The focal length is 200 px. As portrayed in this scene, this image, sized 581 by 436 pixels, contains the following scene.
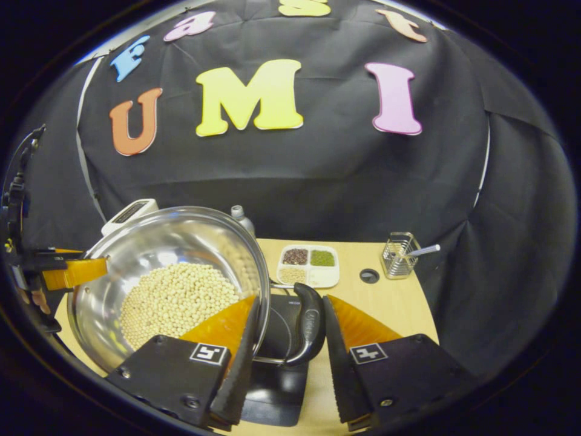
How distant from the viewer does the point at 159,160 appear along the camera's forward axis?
0.587 meters

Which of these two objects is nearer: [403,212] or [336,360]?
[336,360]

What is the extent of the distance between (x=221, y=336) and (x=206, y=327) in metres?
0.013

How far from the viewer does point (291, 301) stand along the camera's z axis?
0.359 m

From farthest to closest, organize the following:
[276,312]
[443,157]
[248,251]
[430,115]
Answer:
[443,157], [430,115], [276,312], [248,251]

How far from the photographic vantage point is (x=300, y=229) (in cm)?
73.1

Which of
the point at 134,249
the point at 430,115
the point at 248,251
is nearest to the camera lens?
the point at 248,251

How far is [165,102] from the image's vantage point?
0.457 metres

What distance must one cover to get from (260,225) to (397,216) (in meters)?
0.523

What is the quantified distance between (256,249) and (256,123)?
1.776 ft

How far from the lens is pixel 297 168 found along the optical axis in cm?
60.7

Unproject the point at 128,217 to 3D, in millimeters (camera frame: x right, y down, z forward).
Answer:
(-508, -5, 453)

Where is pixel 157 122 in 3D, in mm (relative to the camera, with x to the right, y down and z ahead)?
(-482, -400, 500)

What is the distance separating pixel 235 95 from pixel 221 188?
37.3cm

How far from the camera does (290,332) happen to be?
29.1 centimetres

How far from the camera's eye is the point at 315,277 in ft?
1.482

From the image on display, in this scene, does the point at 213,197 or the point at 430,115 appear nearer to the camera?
the point at 430,115

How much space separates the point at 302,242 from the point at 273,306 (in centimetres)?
27.8

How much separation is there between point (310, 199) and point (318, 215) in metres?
0.074

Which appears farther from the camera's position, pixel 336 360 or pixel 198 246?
pixel 198 246

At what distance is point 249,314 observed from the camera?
10.6 cm

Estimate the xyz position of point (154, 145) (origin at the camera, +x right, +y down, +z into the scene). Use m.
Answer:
(-0.513, -0.318, 0.550)

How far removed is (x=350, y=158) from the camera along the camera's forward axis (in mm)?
563
